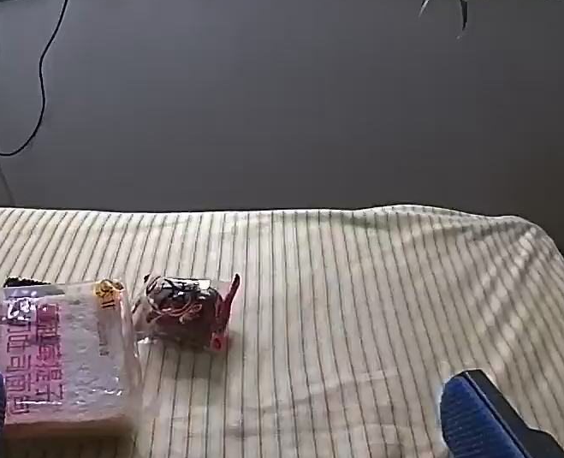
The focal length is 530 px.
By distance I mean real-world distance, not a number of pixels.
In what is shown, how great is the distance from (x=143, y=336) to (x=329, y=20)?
50.4 cm

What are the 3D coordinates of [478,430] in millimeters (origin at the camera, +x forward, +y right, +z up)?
(93, 39, -39)

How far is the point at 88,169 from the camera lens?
0.752 meters

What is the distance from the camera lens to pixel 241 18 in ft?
2.116

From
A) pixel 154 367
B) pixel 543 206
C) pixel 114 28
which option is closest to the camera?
pixel 154 367

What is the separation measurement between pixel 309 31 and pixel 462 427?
2.083 ft

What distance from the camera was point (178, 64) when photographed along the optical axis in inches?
26.51

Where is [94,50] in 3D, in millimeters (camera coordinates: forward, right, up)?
(653, -250, 244)

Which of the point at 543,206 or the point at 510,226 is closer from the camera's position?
the point at 510,226

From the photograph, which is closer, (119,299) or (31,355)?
(31,355)

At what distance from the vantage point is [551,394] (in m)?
0.287

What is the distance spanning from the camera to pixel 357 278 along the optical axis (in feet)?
1.217

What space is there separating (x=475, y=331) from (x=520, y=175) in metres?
0.550

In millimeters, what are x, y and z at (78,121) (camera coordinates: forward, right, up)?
(708, -291, 156)

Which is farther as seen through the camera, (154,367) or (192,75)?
(192,75)

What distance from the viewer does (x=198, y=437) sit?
0.832 feet

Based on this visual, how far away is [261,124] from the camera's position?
0.729 metres

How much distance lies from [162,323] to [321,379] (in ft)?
0.322

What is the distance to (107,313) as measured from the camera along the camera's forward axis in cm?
26.1

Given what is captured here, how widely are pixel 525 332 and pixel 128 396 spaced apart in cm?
25.9

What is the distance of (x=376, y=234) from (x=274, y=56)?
360 millimetres

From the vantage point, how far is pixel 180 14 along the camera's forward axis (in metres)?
0.637

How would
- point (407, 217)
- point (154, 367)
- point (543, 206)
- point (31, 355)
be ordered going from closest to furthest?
point (31, 355)
point (154, 367)
point (407, 217)
point (543, 206)
